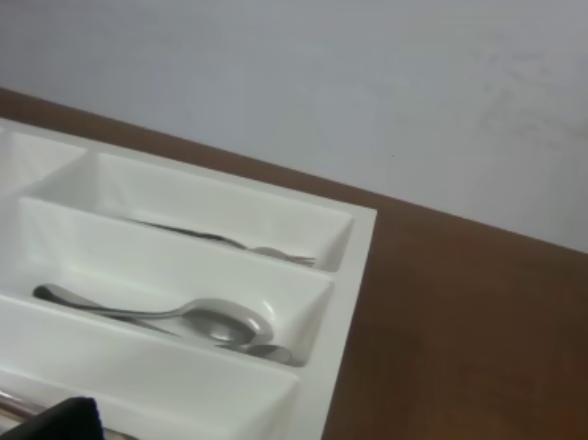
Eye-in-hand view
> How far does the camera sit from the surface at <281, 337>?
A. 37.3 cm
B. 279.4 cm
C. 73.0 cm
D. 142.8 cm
A
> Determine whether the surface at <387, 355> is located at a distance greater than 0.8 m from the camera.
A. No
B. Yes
A
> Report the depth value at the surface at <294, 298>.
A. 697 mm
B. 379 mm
B
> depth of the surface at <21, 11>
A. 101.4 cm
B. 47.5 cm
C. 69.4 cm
C
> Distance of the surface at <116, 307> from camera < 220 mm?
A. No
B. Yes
A
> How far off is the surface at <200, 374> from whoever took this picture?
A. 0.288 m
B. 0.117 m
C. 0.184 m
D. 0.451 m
A
